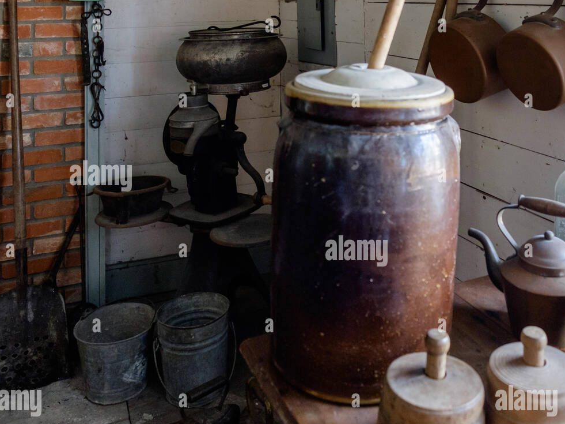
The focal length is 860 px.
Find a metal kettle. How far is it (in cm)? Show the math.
Pixel: (538, 272)
Edge pixels: (534, 197), (552, 344)
Apparent size = √((552 - 534)² + (344 - 197)²) = 148 px
Actual size ≈ 21.9 cm
Depth = focal length · actual size / apparent size = 860 · 21.9 / 148 = 127.3 cm
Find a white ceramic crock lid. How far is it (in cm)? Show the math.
Pixel: (368, 88)
Edge pixels: (288, 85), (452, 92)
Apparent size = √((452 - 288)² + (92 - 85)²) = 164 px
Actual size ≈ 21.5 cm
Depth = focal length · actual size / apparent size = 860 · 21.5 / 164 = 112.7 cm
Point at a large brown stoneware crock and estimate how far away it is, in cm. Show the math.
Pixel: (361, 196)
Edge pixels: (340, 400), (379, 70)
Apparent size = √((379 - 340)² + (400 - 70)²) = 332 px
Actual size ≈ 43.7 cm
Depth = focal length · actual size / apparent size = 860 · 43.7 / 332 = 113.2 cm
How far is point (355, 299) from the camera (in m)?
1.138
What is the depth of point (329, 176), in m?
1.095
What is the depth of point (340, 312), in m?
1.147
